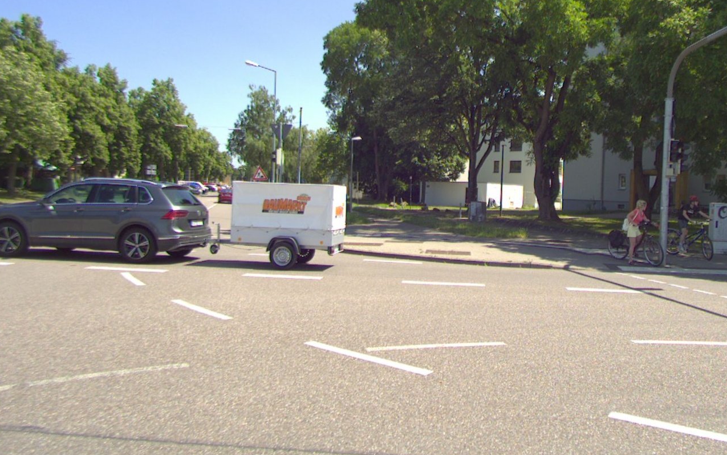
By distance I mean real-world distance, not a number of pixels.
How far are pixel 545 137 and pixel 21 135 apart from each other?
31928mm

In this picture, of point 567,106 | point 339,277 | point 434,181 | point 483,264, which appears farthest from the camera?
point 434,181

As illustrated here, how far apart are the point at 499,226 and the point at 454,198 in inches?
1486

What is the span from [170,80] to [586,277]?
7246cm

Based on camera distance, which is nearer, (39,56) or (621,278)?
(621,278)

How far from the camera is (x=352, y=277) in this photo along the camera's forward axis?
1032 cm

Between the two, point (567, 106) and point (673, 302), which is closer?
point (673, 302)

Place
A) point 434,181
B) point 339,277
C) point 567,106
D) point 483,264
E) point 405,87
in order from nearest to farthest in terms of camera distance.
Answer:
point 339,277
point 483,264
point 567,106
point 405,87
point 434,181

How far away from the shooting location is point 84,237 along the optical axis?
11956 millimetres

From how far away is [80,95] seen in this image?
56.6m

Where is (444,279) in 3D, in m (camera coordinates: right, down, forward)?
(1.51, 0.92, 10.37)

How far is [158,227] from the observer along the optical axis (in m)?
11.7

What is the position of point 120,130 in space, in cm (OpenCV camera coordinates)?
(-2686, -1051, 6622)

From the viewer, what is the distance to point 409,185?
71178mm

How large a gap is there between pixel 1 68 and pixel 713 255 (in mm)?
39574

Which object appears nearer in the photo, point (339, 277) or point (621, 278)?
point (339, 277)

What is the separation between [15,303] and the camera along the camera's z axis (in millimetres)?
7343

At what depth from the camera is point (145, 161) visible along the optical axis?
238 ft

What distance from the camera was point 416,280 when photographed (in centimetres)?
1010

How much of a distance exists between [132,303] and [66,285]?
2044 mm

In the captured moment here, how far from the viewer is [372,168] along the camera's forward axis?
67.0 m

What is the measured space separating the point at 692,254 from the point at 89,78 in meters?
65.6

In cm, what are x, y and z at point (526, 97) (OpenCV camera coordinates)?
(822, -628, 2766)
